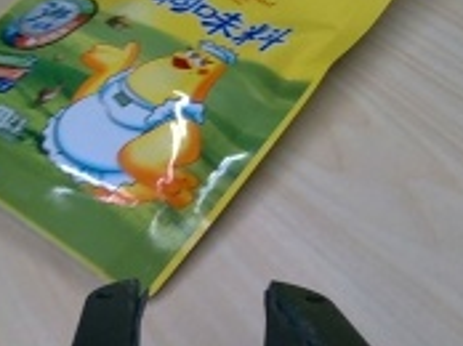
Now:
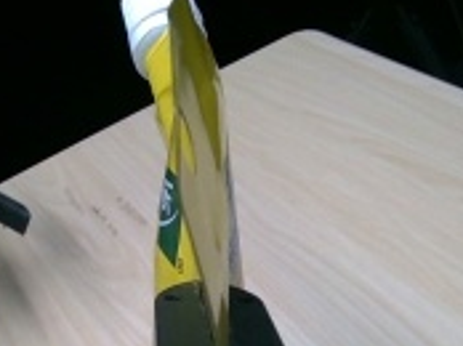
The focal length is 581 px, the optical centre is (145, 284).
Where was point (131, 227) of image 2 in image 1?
out of view
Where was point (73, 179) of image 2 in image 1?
out of view
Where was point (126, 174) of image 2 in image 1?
out of view
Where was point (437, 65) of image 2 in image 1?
out of view
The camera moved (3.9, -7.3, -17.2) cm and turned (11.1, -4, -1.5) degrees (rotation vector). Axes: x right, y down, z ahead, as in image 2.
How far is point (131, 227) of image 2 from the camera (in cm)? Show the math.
Match in image 1: out of view, so can't triangulate
Depth by eye ≈ 50.0 cm
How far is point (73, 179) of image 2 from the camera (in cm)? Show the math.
Match in image 1: out of view, so can't triangulate
Depth by eye ≈ 57.2 cm
